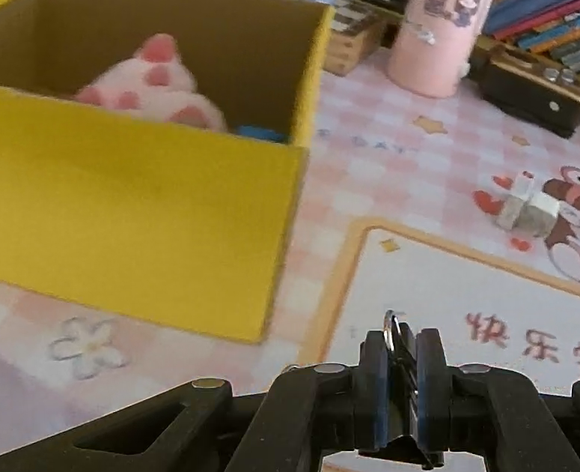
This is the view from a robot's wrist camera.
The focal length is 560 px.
Query: I want to know how far the open yellow cardboard box at (84, 209) is from the camera. (Unit: mm) Leave out the unit.
Result: 236
Query: closer to camera: the spot at pixel (480, 181) or the pink spotted plush toy at (159, 82)?
Result: pink spotted plush toy at (159, 82)
Query: Along the viewing direction, how far away is the spot at pixel (115, 461) (mm)? Leave out the unit.
Result: 72
Query: Range to the spot at pixel (174, 82) (mm)? Leave out the unit.
Result: 337
Query: Would you say the spot at pixel (326, 410) is behind the spot at pixel (333, 127), depth-wise, from the camera's view? Write 1 for yes and 0 for no.
Result: 0
